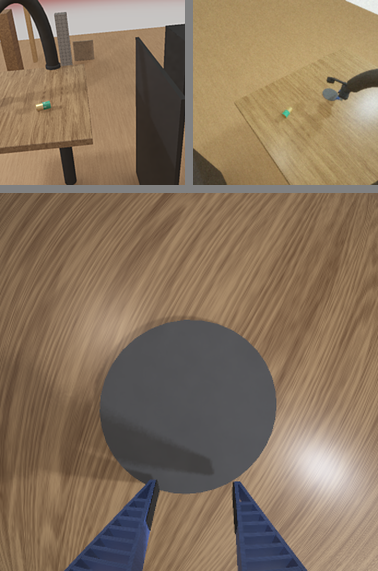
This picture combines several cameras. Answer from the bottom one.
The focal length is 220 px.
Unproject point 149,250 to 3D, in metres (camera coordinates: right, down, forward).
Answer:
(-0.023, -0.074, 0.108)

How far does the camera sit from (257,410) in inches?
4.72

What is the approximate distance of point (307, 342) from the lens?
0.124 meters

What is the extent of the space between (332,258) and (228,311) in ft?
0.316

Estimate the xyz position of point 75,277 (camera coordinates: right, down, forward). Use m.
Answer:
(-0.064, -0.061, 0.104)

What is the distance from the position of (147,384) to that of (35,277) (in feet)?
0.318

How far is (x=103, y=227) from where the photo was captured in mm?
103

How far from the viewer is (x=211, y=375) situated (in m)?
0.115

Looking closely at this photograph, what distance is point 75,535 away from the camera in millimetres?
118

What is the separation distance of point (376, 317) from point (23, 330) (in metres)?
0.246

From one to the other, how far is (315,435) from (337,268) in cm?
12.4

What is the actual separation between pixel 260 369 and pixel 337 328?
70mm

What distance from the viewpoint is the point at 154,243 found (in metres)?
0.108

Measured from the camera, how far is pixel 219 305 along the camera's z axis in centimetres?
11.6

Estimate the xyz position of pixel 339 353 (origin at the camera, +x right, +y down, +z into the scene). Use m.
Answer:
(0.102, -0.025, 0.128)

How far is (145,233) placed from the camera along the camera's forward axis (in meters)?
0.106

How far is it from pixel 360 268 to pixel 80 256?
0.193m

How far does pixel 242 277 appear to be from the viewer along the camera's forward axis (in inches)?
4.54
